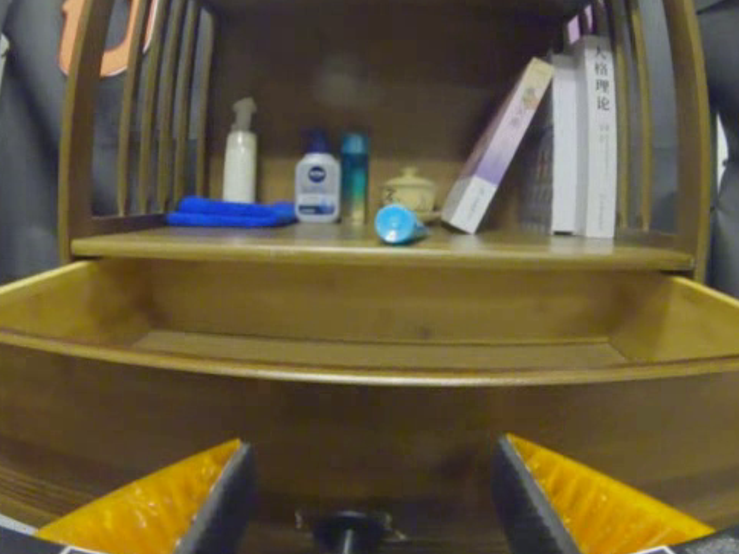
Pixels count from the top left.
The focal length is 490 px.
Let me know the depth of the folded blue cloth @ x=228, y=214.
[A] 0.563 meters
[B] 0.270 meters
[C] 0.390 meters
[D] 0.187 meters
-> [A]
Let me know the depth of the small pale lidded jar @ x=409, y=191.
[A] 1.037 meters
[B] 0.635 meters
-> [B]
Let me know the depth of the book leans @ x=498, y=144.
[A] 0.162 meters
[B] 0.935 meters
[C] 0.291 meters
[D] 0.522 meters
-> [D]
